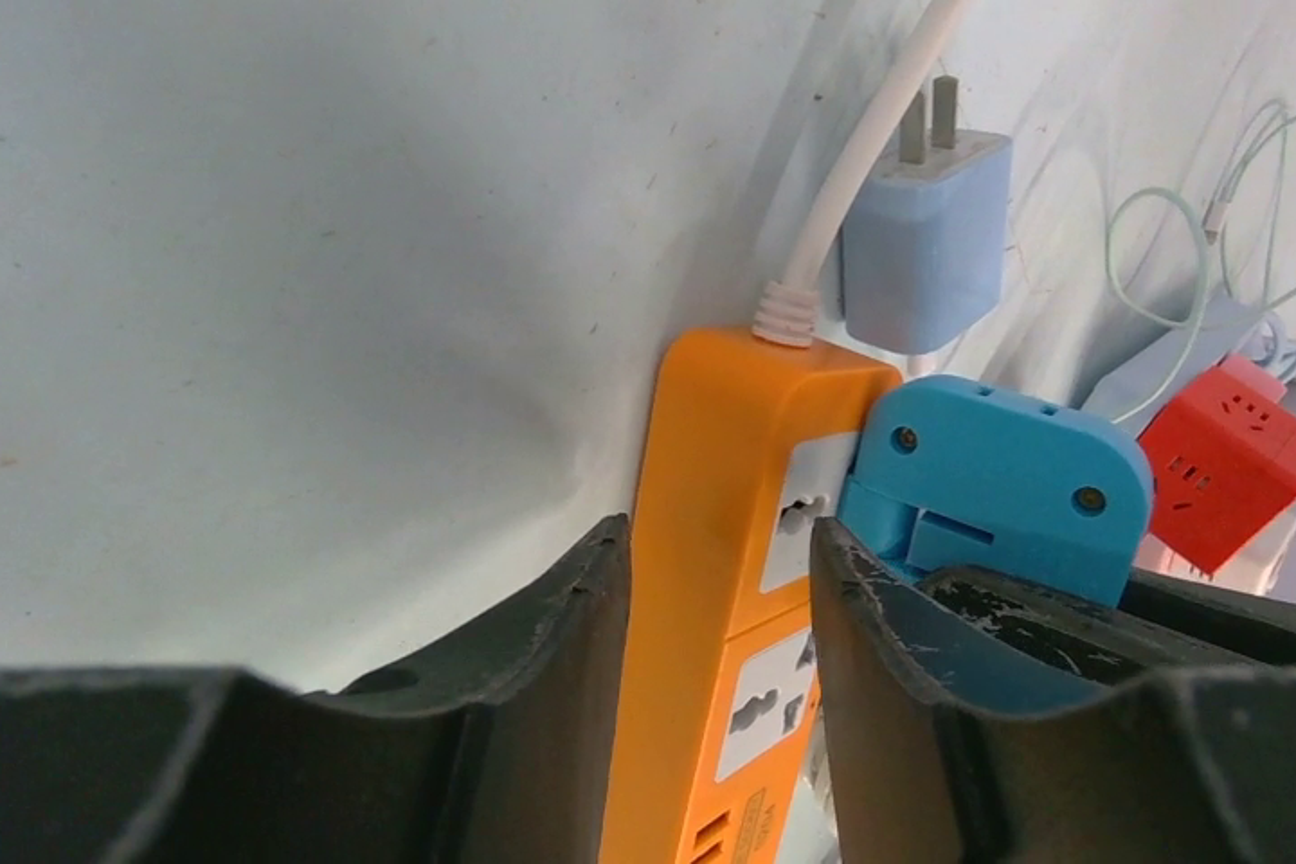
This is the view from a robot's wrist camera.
physical length of the blue plug at (926, 225) (mm): 60
Euclidean distance the blue plug at (926, 225) to the orange power strip at (762, 405) (mm): 58
